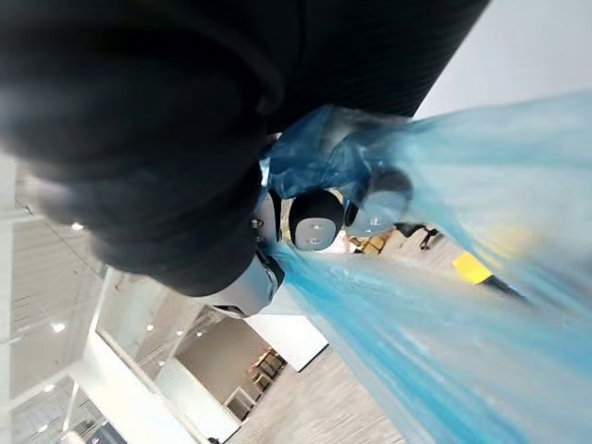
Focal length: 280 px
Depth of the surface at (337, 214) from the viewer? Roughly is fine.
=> Around 10 cm
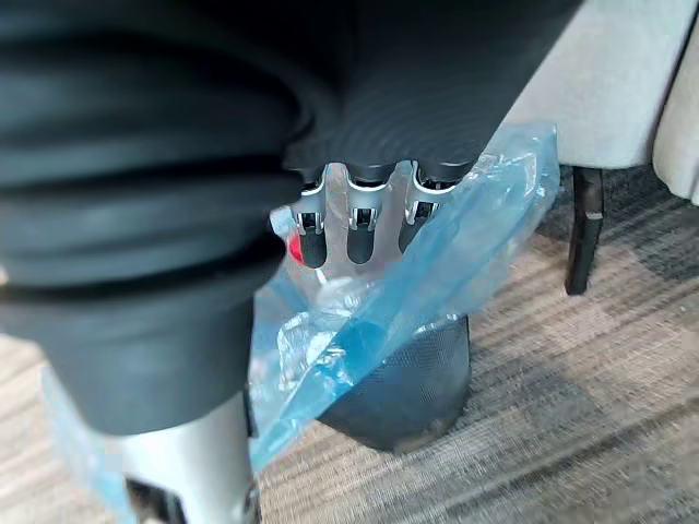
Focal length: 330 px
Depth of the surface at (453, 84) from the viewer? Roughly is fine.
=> Around 6 cm
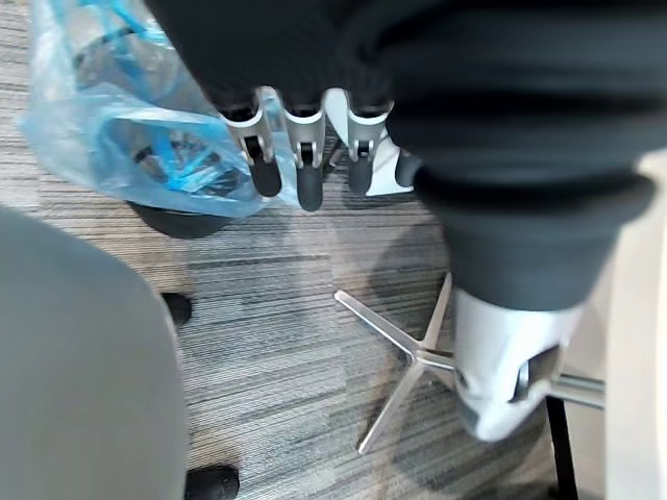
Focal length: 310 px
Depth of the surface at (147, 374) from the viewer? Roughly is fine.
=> Around 13 cm
